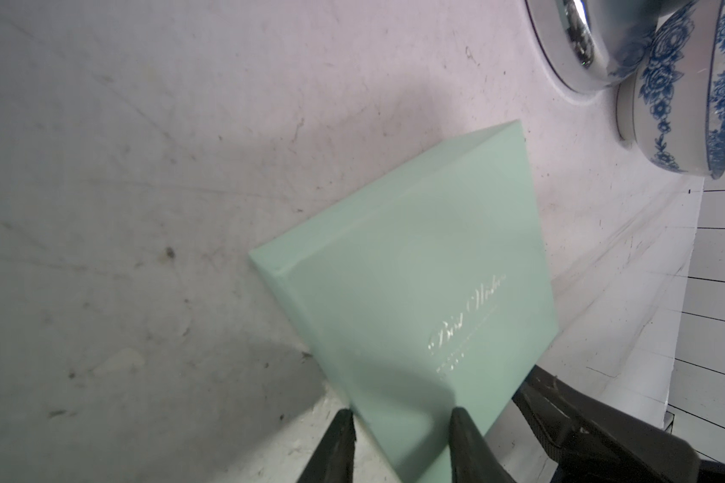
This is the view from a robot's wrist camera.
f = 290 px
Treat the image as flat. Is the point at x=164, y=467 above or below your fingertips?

below

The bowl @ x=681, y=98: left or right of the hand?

right

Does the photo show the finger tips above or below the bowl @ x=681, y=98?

below

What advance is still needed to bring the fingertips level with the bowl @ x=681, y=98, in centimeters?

about 13.7 cm

